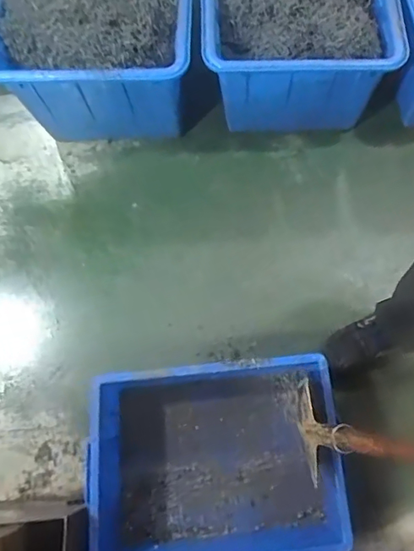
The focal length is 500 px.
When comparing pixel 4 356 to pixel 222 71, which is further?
pixel 4 356

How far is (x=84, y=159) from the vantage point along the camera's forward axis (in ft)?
4.577

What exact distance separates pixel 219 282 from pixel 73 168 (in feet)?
1.689

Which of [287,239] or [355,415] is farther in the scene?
[287,239]

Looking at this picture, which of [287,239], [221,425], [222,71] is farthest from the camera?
[287,239]

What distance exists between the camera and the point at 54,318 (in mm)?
1290

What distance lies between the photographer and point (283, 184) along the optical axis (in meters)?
1.362

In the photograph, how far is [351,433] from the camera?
2.694 feet

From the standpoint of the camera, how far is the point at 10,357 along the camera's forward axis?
1280 mm

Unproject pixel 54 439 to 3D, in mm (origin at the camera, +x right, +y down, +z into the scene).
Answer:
(-333, 355, 1207)

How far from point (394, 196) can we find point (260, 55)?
20.28 inches

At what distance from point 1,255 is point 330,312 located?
832 millimetres

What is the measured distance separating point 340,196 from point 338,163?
10.1cm

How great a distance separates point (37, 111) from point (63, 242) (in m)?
0.336

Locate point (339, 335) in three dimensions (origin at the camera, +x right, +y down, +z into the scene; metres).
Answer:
(0.314, 0.141, 1.193)

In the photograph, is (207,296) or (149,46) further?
(207,296)

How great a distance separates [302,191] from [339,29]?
44.3cm

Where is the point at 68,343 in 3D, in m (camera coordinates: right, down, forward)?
(-0.324, 0.156, 1.262)

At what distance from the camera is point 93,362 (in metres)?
1.245

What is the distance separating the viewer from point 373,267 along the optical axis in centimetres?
125.9

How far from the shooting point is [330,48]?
1.058 metres

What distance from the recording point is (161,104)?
1174 mm

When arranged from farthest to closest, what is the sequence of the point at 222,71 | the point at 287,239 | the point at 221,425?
the point at 287,239 > the point at 221,425 > the point at 222,71
